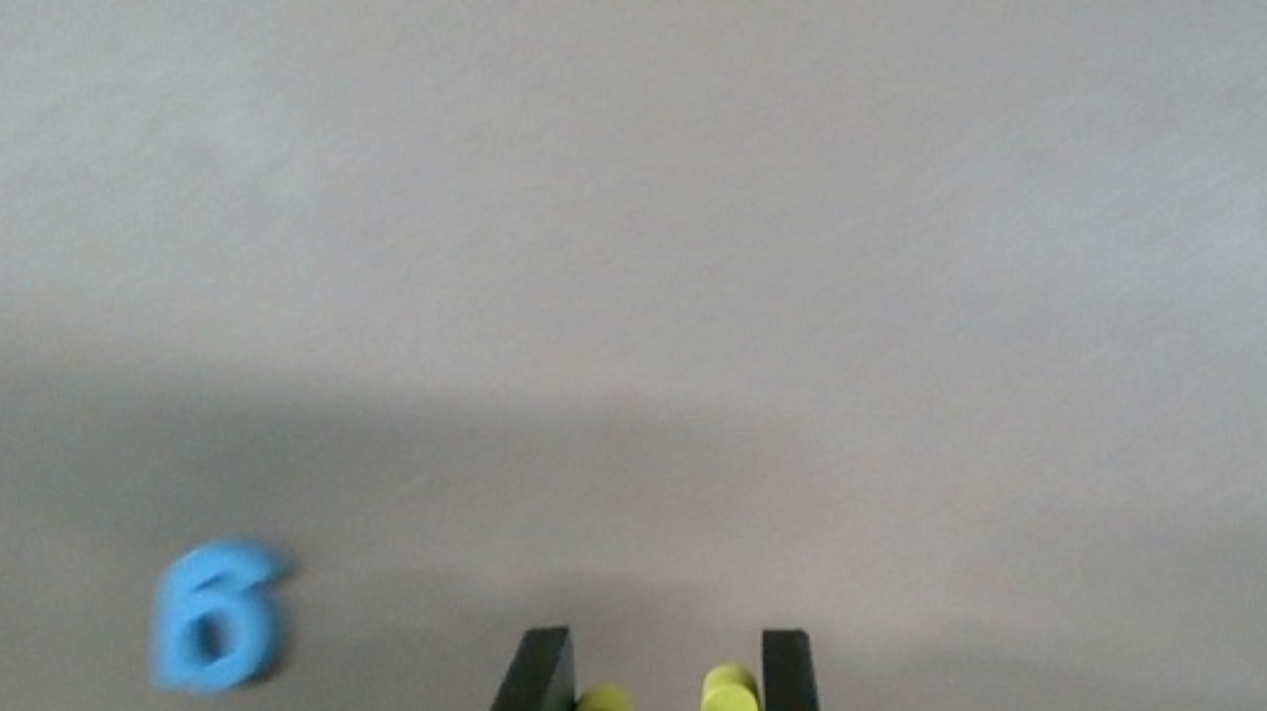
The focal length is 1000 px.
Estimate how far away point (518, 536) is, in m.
0.228
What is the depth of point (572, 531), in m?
0.227
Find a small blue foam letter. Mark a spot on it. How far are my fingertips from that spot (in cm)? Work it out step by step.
Where the fingertips would meet: pixel (666, 678), depth ~ 16.4 cm
Small blue foam letter: pixel (218, 619), depth ~ 22.6 cm
Ahead = object depth - fingertip depth = 22.6 - 16.4 = 6.2 cm
Right of the fingertips ~ -10.6 cm
Down from the fingertips ~ 1.0 cm
Distance = sqrt(ahead**2 + right**2 + down**2) = sqrt(6.2**2 + (-10.6)**2 + 1.0**2) = 12.3 cm
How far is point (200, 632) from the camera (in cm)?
22.5
